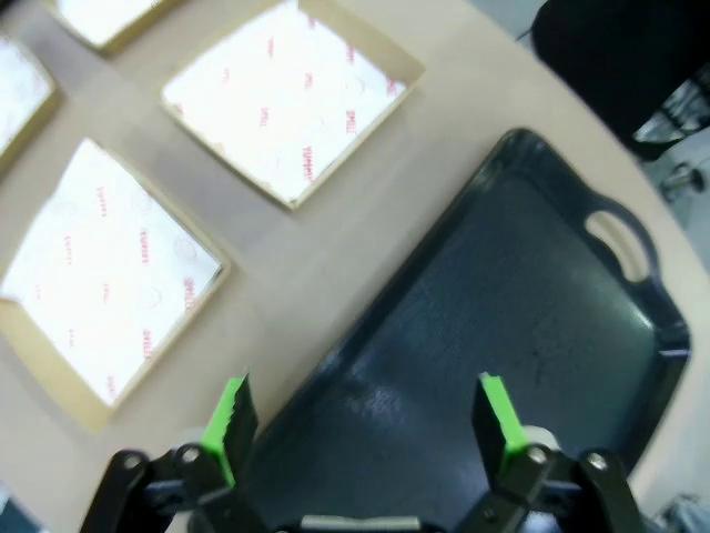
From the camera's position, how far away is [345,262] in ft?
0.862

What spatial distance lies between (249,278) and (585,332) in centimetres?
26.0

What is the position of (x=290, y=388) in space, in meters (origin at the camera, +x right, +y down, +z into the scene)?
(-0.045, 0.072, 0.248)

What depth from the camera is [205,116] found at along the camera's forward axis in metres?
0.245

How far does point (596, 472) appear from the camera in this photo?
78mm

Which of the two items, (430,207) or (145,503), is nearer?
(145,503)

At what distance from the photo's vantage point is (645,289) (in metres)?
0.301

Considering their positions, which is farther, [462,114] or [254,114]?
[462,114]

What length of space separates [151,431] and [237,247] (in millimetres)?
136

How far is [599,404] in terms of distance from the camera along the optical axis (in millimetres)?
289

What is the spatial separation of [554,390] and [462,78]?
25.9cm

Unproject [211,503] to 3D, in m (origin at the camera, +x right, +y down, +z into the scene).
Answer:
(-0.032, 0.048, 0.072)

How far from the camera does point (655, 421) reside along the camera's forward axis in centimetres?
28.1

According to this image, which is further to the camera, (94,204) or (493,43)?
(493,43)

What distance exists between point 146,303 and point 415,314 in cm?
17.5

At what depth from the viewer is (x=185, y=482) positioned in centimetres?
7.9

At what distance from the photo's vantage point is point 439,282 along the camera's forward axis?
10.61 inches

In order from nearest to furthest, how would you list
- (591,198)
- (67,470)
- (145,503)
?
(145,503)
(67,470)
(591,198)

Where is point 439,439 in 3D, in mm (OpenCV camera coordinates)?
(55, 114, 261)

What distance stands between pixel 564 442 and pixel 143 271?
13.31 inches

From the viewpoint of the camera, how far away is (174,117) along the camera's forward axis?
240mm

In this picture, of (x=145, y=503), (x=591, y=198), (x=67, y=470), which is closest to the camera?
(x=145, y=503)
